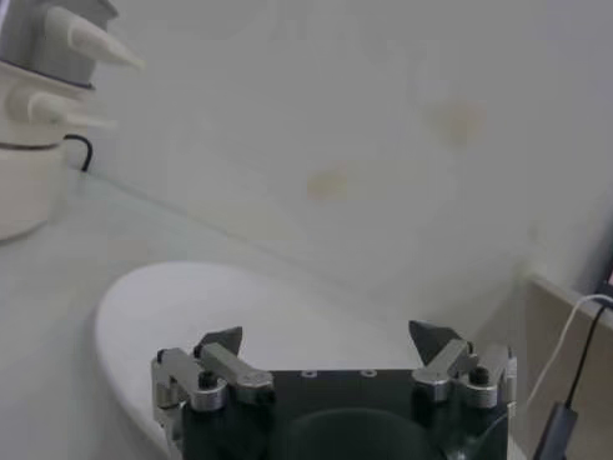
Nearer to camera: point [373, 68], or point [232, 261]?
1) point [232, 261] 2) point [373, 68]
1)

Of the two, point [59, 64] and point [528, 429], which one is farther back?
1) point [528, 429] 2) point [59, 64]
1)

Please tell me the depth of point [564, 261] as seen from the camera.
1) 724 millimeters 2) 336 millimeters 3) 1562 millimeters
1)

depth of point [488, 30]
1) 660 millimeters 2) 389 millimeters
1)

From where this photo was taken, how far away is point [132, 99]?
1) 195 millimeters 2) 642 millimeters 3) 107 millimeters 4) 353 millimeters
2)

How far off is point [564, 261] from point [232, 261]?
1) 585 millimeters 2) 412 millimeters
1)

